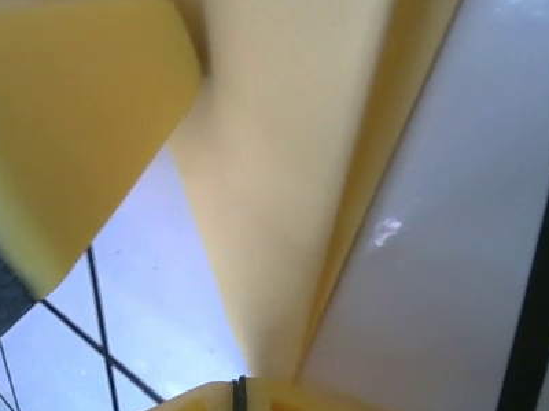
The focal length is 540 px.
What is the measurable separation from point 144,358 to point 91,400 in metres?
0.055

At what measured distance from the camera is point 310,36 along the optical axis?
65 mm

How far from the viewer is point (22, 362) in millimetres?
214

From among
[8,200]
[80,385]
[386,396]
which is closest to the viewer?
[8,200]

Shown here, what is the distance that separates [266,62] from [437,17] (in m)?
0.023

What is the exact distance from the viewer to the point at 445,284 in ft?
0.218

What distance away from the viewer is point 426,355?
72 mm

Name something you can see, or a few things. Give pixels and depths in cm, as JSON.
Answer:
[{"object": "sheet", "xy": [312, 82], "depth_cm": 6.8}]

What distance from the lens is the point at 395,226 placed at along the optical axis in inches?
2.70

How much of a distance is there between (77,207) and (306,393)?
0.044 metres

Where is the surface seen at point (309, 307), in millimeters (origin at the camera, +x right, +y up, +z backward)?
(5, -15, -81)

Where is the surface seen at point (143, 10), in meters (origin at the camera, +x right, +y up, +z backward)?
(-0.017, 0.025, -0.070)

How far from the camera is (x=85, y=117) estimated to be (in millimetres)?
63

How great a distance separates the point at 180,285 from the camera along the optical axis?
10.9 centimetres

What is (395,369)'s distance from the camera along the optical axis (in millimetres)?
76

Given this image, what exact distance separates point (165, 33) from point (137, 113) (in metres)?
0.012

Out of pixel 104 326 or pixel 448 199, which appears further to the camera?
pixel 104 326
